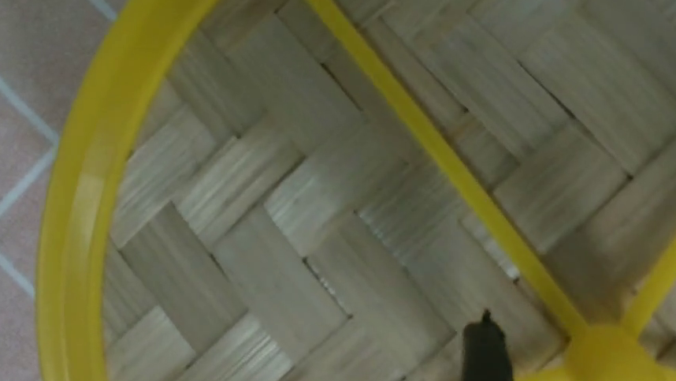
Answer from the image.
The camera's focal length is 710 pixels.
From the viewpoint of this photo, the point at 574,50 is 19.3 centimeters away.
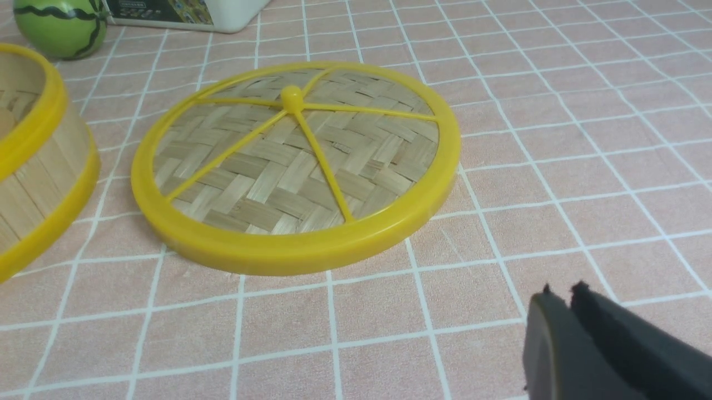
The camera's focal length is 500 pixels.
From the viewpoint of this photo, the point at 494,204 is 32.1 centimeters away.
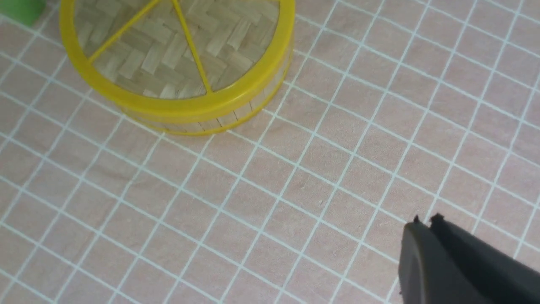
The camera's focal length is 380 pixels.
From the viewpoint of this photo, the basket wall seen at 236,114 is 39.3 centimeters away.
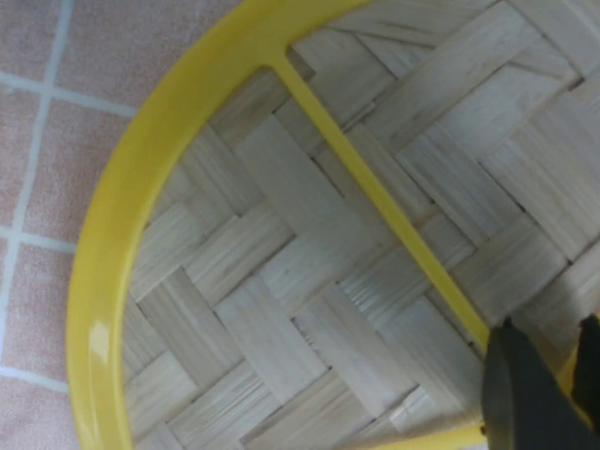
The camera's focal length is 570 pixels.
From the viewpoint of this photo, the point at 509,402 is 9.4 centimeters away.
